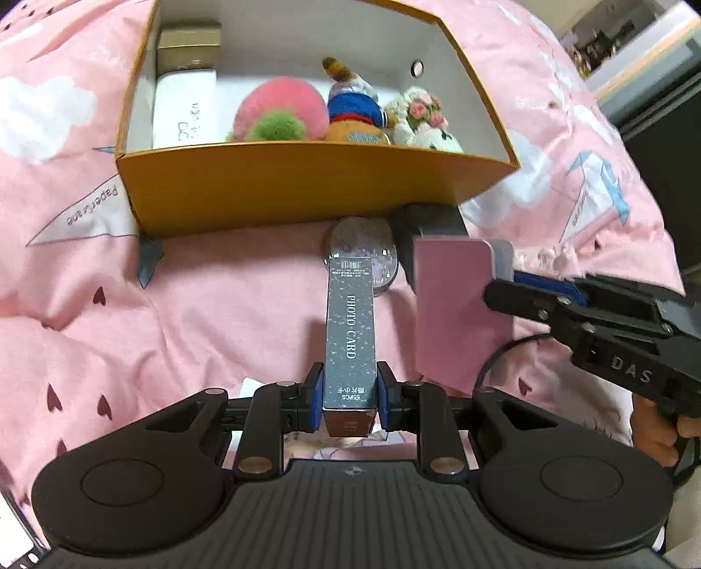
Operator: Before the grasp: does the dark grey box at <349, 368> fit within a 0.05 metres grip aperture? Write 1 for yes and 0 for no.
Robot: 1
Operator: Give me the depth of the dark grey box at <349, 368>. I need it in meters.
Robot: 0.137
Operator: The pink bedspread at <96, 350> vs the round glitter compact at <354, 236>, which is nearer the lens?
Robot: pink bedspread
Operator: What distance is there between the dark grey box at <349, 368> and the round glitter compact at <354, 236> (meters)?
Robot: 0.165
